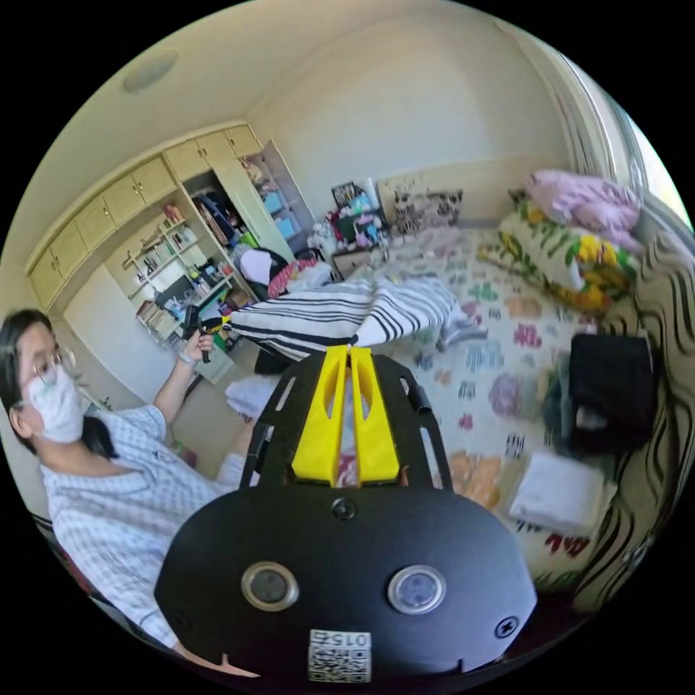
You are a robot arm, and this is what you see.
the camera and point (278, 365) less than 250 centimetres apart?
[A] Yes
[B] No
A
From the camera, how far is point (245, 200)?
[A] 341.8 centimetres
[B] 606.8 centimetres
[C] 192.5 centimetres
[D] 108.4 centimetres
C
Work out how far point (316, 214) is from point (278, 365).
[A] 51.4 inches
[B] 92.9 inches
B
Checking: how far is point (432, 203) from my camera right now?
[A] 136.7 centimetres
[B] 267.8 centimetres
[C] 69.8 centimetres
A
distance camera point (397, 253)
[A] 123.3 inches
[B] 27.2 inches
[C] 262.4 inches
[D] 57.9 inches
D
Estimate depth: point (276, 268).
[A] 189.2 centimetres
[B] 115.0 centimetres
A
